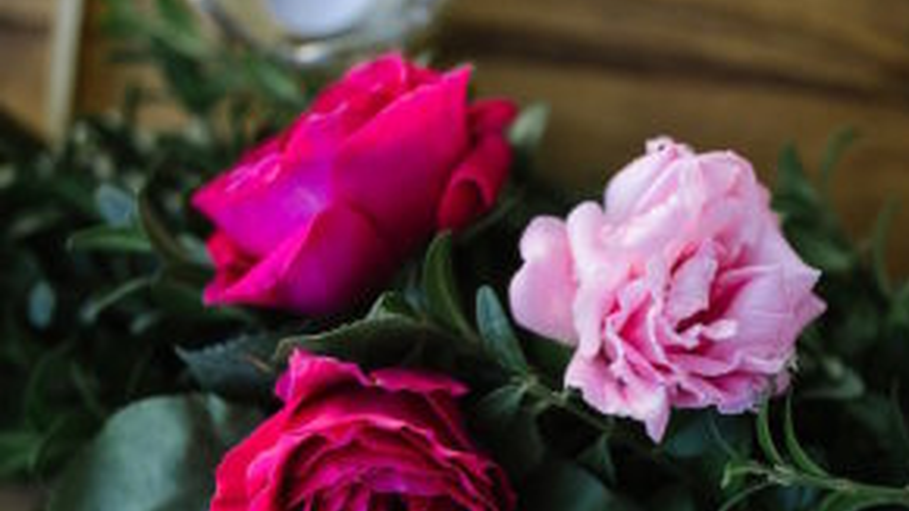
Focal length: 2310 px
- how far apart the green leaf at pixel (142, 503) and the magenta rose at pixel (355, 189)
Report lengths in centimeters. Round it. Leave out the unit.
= 8
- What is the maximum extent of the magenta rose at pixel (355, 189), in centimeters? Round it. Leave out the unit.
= 7
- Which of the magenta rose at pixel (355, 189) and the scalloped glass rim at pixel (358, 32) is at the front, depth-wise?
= magenta rose
